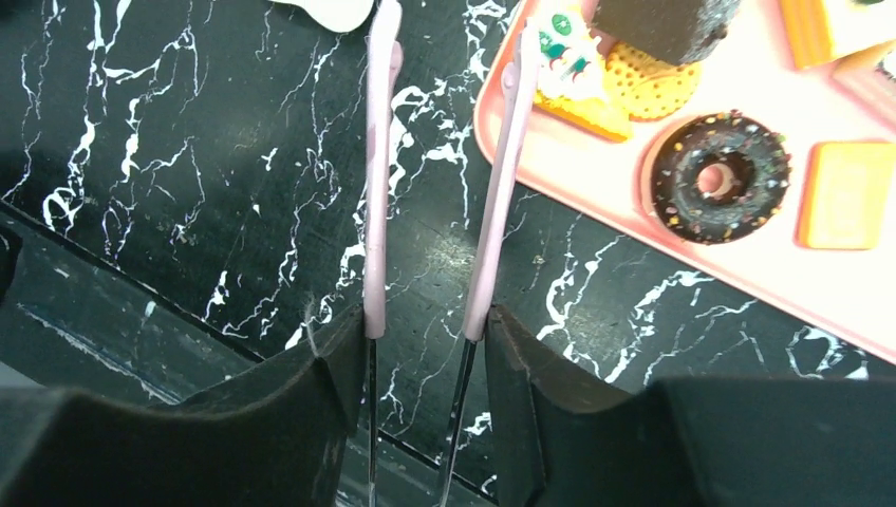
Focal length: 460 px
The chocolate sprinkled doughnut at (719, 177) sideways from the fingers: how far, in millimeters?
Best guess: 150 millimeters right.
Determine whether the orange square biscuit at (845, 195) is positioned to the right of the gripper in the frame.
yes
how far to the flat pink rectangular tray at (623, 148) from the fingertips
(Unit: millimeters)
The fingertips are 171 millimeters from the flat pink rectangular tray at (623, 148).
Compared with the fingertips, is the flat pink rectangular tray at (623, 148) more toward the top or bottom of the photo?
The flat pink rectangular tray at (623, 148) is nearer the top of the photo than the fingertips.
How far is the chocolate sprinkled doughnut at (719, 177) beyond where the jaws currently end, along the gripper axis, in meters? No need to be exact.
Something like 0.10 meters.
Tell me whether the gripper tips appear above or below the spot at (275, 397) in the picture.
The gripper tips appear above the spot at (275, 397) in the picture.
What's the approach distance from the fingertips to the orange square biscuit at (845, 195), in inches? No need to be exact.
It's 4 inches.
